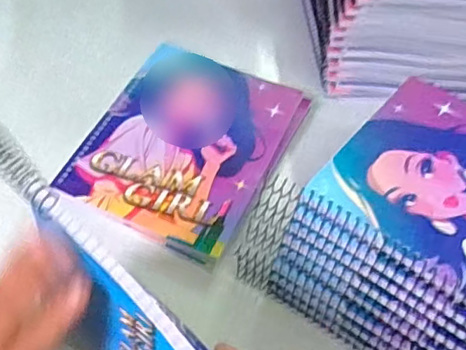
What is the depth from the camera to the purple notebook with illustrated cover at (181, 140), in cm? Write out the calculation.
Opposite edges: (241, 71), (140, 236)
Physical size across the view ≈ 16.6 cm
Apparent size = sqrt((241 - 140)^2 + (236 - 71)^2) = 193 px
Focal length ≈ 550 px
Depth = focal length * physical size / apparent size = 550 * 16.6 / 193 = 47.3 cm
